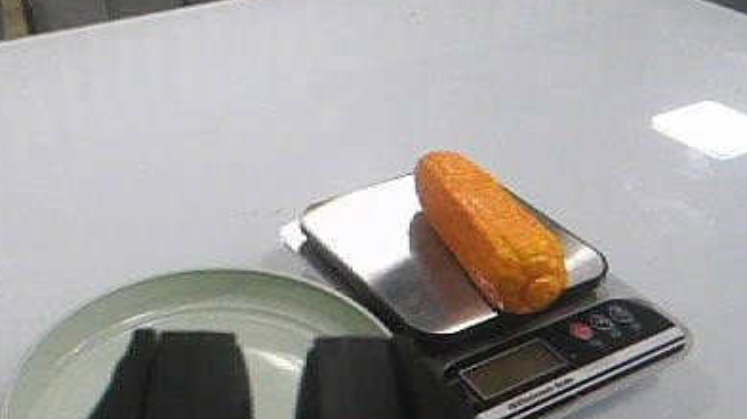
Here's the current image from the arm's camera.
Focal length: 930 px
Hit the corn from its left side, as seen in the image: would it move toward the picture's middle? Return JSON.
=> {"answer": "no"}
To centre the corn in the photo, should the camera be panned right or left? Return JSON.
=> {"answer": "right"}
